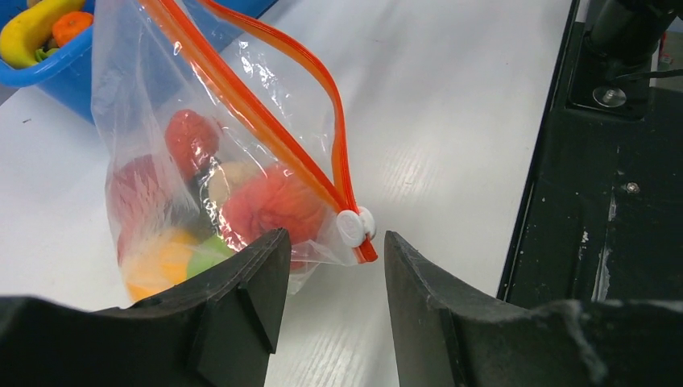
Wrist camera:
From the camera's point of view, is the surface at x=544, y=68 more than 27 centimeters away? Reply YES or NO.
YES
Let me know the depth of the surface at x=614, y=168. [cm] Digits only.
32.0
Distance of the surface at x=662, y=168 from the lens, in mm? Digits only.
312
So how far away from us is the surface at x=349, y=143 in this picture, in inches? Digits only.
15.0
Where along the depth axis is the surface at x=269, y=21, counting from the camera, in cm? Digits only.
50.9
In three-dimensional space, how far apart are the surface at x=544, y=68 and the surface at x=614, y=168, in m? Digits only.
0.141
